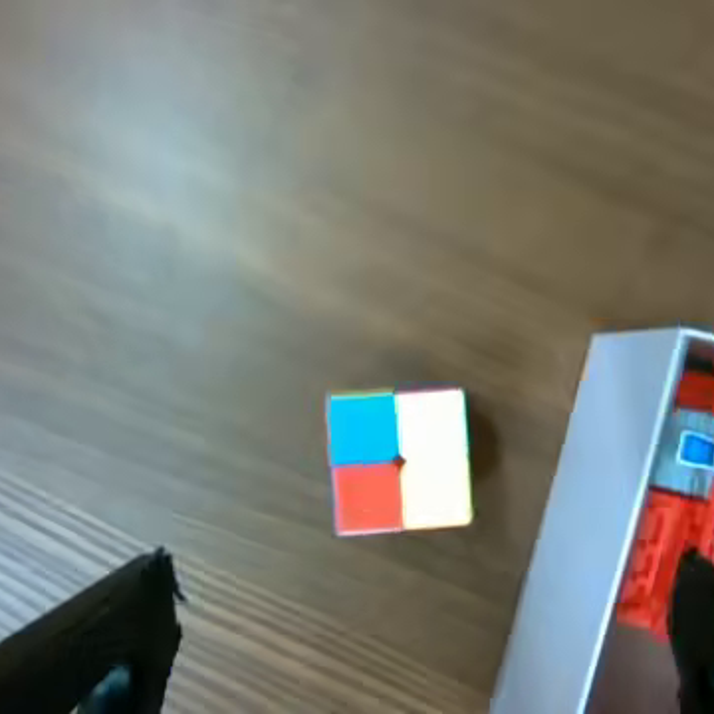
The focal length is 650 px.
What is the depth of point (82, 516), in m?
0.298
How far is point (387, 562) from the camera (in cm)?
29.6
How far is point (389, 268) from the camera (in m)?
0.300
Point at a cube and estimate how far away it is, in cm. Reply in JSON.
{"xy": [397, 429], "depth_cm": 24.6}
